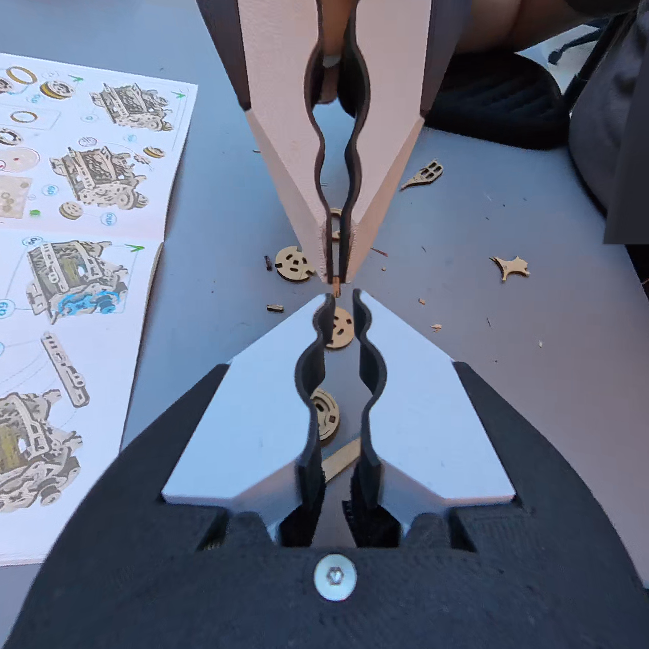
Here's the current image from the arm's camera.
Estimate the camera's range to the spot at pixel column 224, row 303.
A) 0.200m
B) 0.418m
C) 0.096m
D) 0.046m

A

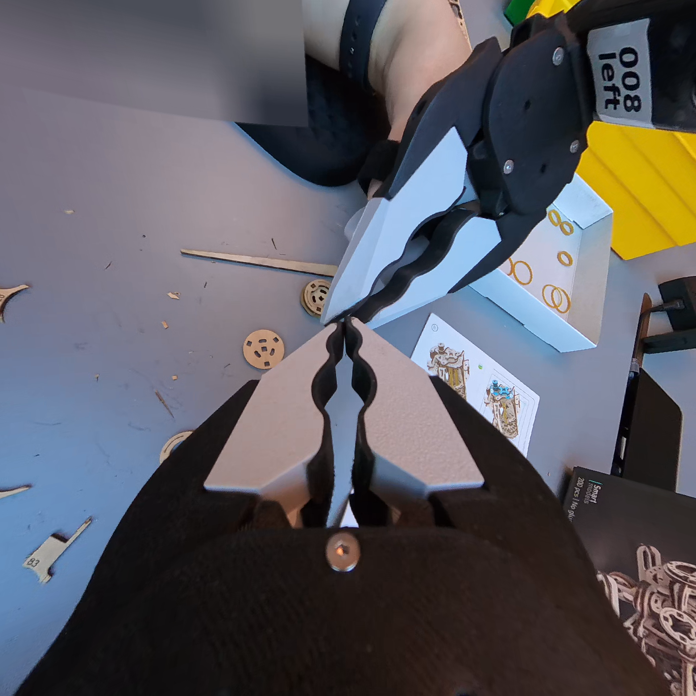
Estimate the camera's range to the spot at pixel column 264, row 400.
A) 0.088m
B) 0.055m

A

